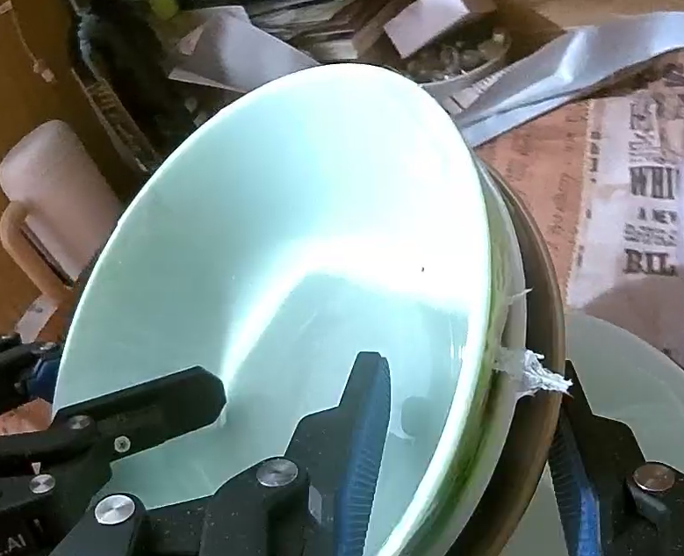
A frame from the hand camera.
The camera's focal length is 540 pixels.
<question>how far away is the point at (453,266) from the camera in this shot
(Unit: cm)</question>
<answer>approx. 13.0cm</answer>
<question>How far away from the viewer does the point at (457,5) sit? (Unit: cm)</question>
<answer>approx. 36.5cm</answer>
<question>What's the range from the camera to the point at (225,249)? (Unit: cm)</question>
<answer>approx. 17.8cm</answer>
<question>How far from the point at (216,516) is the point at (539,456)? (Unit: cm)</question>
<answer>approx. 5.3cm</answer>
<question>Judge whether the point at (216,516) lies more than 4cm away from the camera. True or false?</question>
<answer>true</answer>
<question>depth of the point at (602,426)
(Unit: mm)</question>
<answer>approx. 87mm</answer>
